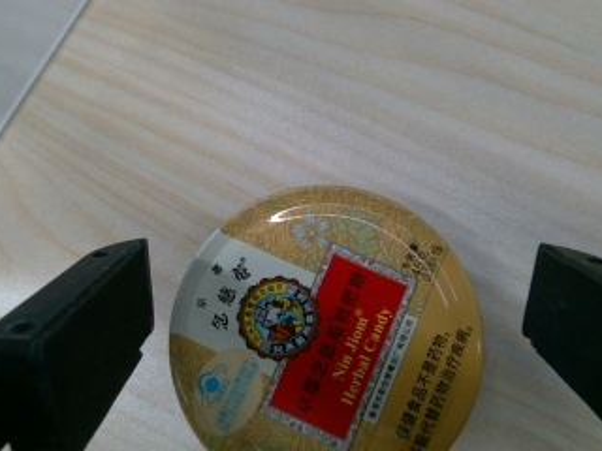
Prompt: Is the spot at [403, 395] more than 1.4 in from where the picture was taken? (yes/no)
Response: Yes.

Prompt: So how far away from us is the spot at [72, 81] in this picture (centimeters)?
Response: Its depth is about 12.4 cm.

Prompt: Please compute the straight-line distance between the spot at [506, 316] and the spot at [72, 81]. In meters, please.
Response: Straight line: 0.145 m.

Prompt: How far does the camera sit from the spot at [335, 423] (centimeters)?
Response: Close to 8.8 cm.

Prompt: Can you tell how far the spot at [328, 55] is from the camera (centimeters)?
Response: About 12.3 cm.

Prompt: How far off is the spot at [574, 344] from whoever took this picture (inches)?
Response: Somewhere near 3.0 in.

